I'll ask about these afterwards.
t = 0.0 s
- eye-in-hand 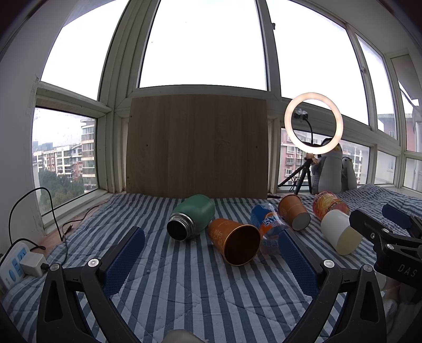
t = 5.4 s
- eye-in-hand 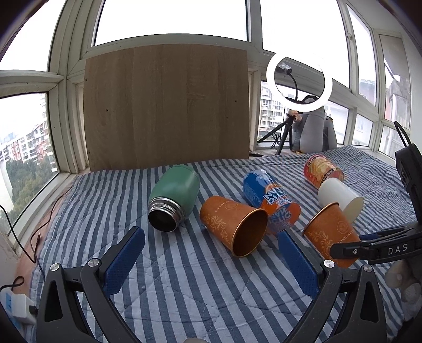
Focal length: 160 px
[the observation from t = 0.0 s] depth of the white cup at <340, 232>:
238 millimeters
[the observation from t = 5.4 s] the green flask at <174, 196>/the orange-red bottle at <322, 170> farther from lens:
the orange-red bottle
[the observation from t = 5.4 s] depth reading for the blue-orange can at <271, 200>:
254 millimeters
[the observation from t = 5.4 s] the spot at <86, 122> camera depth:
407 millimeters
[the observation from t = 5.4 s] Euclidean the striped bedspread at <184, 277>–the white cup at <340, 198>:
323 millimeters
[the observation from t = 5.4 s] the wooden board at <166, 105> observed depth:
475 millimeters
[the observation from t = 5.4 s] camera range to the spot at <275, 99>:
644 millimeters
